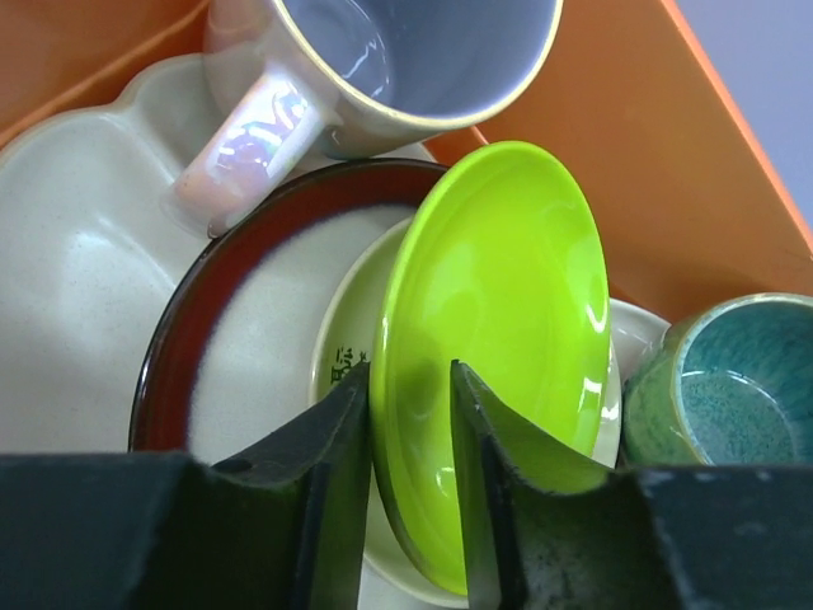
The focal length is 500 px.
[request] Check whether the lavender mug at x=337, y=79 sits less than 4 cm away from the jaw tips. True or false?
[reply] false
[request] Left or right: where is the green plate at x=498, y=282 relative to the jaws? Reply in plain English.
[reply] To grasp the green plate at x=498, y=282, the jaws have to slide right.
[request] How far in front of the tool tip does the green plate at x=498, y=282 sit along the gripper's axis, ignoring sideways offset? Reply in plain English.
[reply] Along the gripper's pointing direction, the green plate at x=498, y=282 lies ahead of the fingertips by 1.8 in.
